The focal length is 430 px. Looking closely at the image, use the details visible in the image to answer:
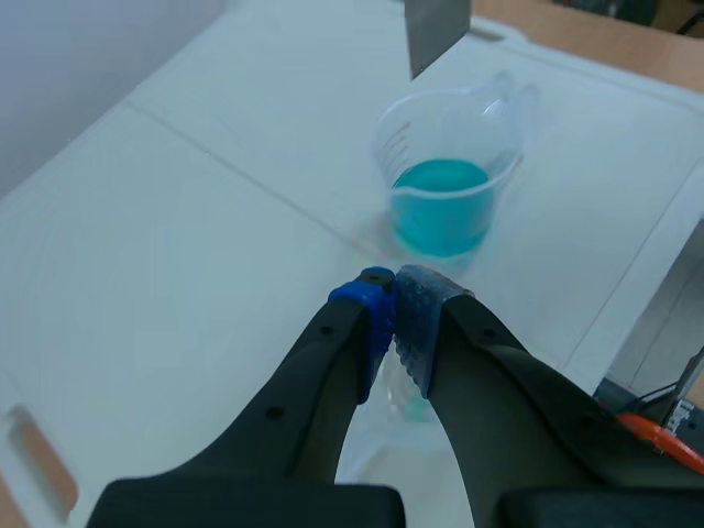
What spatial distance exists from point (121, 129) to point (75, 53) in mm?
178

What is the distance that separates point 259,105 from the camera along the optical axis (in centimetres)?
44.7

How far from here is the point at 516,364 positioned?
0.08 meters

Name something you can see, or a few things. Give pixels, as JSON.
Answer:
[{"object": "blue beaker", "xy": [446, 204]}]

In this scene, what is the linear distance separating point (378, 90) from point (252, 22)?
0.692 feet

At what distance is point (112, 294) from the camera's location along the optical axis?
1.209 ft

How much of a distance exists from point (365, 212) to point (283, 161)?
0.339 ft

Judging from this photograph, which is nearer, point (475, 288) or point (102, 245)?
point (475, 288)

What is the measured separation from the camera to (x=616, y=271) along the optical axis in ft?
0.97

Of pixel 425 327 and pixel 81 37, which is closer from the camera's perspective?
pixel 425 327

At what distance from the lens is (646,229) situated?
1.002 feet

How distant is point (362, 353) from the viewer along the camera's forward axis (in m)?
0.11

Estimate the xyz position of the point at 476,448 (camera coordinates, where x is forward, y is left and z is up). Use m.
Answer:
(0.087, -0.025, -0.036)

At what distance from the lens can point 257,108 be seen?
445 mm

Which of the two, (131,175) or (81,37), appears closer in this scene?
(131,175)

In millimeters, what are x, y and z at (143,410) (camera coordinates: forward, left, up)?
(314, 155, -101)

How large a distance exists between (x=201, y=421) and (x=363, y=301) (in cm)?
24.4

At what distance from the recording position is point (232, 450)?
62 mm
